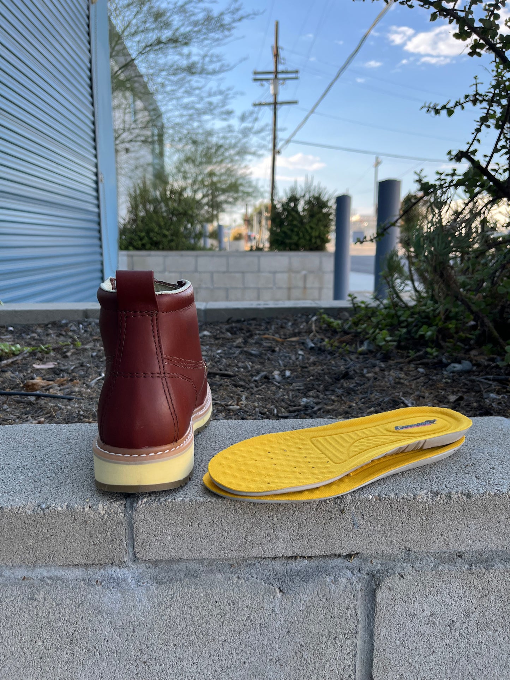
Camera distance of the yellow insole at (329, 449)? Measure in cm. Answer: 51.5 cm
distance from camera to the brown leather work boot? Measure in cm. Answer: 47.0 cm
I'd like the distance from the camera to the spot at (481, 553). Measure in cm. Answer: 49.0 cm
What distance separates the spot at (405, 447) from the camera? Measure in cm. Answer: 51.0 cm
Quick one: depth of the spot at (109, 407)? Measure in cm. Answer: 46.9 cm
